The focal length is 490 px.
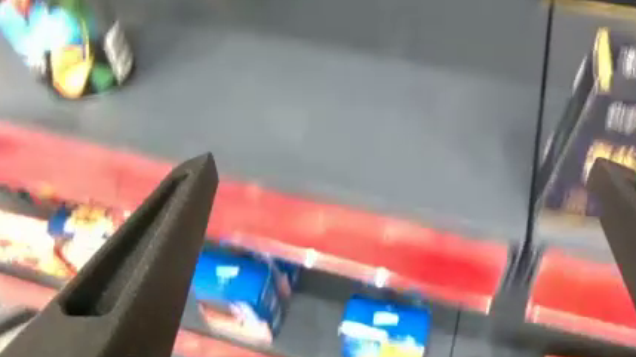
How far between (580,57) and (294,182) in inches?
10.33

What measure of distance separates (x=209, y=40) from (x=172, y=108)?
8.1 centimetres

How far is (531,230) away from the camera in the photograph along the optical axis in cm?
29.7

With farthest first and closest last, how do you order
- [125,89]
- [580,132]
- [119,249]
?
[125,89] → [580,132] → [119,249]

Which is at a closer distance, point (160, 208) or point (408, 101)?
point (160, 208)

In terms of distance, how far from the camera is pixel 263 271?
0.61 metres

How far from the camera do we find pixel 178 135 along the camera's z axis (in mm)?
354

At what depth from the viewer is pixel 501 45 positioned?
1.296 feet

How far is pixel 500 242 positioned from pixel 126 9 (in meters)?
0.38

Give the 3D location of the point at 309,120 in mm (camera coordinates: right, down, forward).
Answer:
(-5, -42, 356)

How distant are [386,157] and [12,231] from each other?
0.58 meters

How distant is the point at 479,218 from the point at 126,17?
350 mm

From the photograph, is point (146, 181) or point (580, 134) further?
point (146, 181)

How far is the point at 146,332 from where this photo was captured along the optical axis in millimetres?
87

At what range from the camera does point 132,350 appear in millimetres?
82

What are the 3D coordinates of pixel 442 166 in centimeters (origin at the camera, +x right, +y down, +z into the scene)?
(8.6, -0.8, 32.5)

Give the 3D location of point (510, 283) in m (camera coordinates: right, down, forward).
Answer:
(0.125, 0.068, 0.301)

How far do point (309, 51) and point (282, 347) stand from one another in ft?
1.43

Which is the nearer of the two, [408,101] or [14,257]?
[408,101]

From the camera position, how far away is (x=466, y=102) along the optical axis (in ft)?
1.18

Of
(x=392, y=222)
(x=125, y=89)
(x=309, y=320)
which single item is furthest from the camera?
(x=309, y=320)

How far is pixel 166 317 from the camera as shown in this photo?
9.7 cm

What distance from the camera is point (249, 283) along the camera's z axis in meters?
0.60
